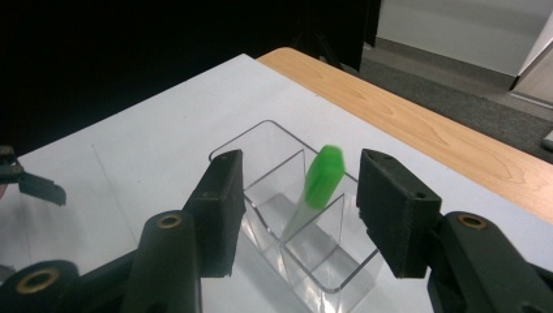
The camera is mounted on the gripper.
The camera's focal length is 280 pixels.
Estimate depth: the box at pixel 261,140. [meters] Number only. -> 0.234
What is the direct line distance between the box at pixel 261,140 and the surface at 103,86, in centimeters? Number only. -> 83.0
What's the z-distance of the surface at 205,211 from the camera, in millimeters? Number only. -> 71
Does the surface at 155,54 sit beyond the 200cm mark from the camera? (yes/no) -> No
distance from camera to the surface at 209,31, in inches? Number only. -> 40.0
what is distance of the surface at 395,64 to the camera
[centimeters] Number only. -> 165.4
